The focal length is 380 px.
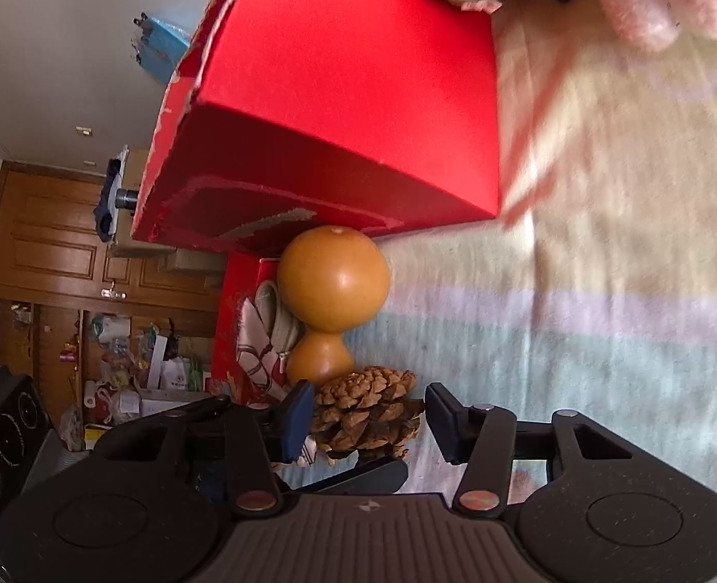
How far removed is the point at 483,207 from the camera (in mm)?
151

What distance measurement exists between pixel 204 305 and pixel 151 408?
1027 millimetres

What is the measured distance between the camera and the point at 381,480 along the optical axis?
0.476 ft

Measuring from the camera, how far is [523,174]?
148 millimetres

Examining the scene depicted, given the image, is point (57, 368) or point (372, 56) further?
point (57, 368)

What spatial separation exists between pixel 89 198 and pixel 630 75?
278.5 centimetres

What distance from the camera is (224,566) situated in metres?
0.041

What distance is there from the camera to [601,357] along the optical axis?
0.372 feet

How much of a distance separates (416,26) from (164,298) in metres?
2.675

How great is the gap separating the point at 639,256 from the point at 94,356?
2.932 metres

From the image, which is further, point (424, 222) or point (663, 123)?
point (424, 222)

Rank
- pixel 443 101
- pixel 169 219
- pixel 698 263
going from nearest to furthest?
pixel 698 263 < pixel 443 101 < pixel 169 219

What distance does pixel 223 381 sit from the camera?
301 mm

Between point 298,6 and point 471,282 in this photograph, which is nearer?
point 298,6

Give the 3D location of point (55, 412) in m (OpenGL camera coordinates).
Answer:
(-2.237, -0.874, -2.044)

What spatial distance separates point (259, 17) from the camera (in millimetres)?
89

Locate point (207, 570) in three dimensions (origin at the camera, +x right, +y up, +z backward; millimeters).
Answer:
(-21, -38, -39)

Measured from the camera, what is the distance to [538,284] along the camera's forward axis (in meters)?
0.138

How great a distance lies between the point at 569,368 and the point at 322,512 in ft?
0.355

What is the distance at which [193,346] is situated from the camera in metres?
2.209

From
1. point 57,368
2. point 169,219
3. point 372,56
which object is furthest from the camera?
point 57,368

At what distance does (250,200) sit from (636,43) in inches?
7.01

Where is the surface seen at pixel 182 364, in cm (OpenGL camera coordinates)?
(-103.1, -42.4, -204.6)
